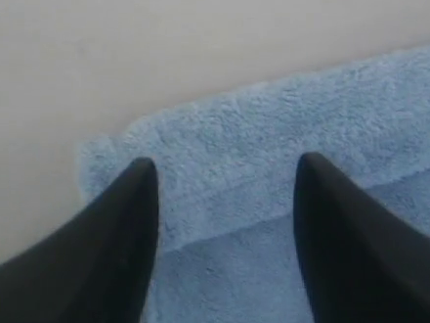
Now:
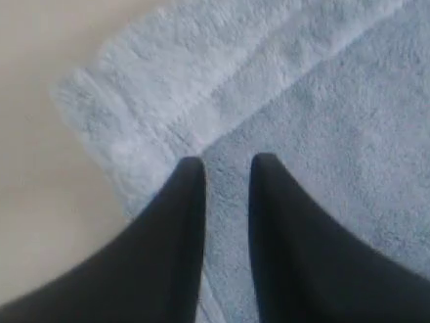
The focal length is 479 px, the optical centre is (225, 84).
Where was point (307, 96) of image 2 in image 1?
hidden
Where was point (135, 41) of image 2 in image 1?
[162, 126]
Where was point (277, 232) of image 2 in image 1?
on the gripper
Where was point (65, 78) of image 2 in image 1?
[89, 138]
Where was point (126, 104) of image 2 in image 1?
hidden
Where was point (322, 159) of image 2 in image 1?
hidden
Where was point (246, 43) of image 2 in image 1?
[259, 161]
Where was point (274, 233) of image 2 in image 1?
on the gripper
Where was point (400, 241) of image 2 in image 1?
out of view
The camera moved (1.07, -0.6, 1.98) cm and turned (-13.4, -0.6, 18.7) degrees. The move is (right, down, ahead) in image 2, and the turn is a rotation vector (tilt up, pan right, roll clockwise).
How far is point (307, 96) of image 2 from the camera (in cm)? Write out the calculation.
Match in image 1: hidden, so can't triangulate
Estimated depth ~ 19.9 cm
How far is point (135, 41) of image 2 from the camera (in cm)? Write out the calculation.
Match in image 1: (162, 126)
Lens distortion: small
With the camera's turn undone = (162, 126) rotated by (13.4, 0.6, -18.7) degrees = (165, 33)
Shift in x = 165 - 135 = 30 px
Pixels from centre = 165 - 225 = -60 px
Depth = (focal length * move right - pixels from centre * move ahead) / shift = (479 * 1.07 - (-60) * 1.98) / 30 = (512.53 - (-118.8)) / 30 = 631.33 / 30 = 21.0 cm
